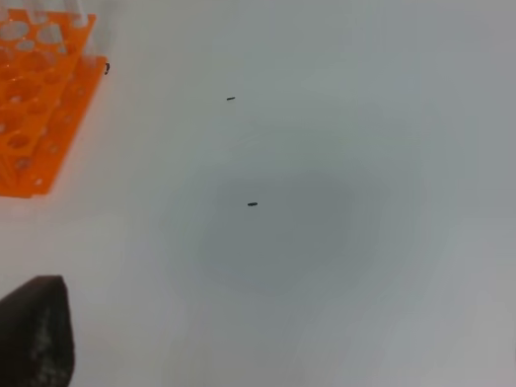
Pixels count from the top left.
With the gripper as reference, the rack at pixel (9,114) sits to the left.
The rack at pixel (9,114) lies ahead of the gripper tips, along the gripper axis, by thirty-four centimetres.
